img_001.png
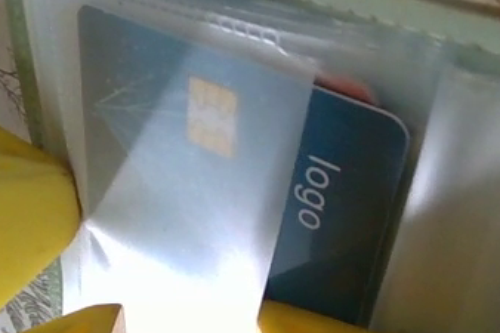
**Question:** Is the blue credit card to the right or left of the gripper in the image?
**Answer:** right

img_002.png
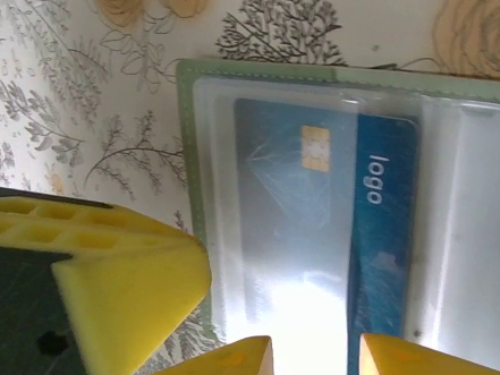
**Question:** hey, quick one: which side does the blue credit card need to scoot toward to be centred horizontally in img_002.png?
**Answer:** left

